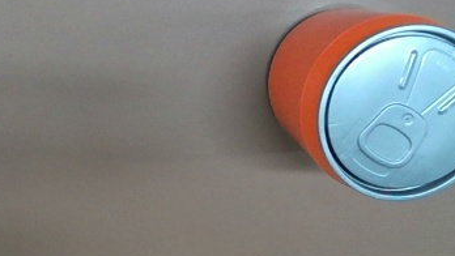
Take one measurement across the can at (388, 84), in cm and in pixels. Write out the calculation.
True span ≈ 16.5 cm
Endpoints: (338, 180), (424, 17)
Span in the image = sqrt((424 - 338)^2 + (180 - 17)^2) = 184 px
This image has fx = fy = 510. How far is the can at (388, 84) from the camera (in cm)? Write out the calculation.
Depth = focal length * true span / span in the image = 510 * 16.5 / 184 = 45.7 cm
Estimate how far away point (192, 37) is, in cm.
64.6
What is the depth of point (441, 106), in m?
0.454
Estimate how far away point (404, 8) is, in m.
0.634
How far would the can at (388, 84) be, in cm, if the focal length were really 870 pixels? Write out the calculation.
Depth = focal length * true span / span in the image = 870 * 16.5 / 184 = 78.0 cm
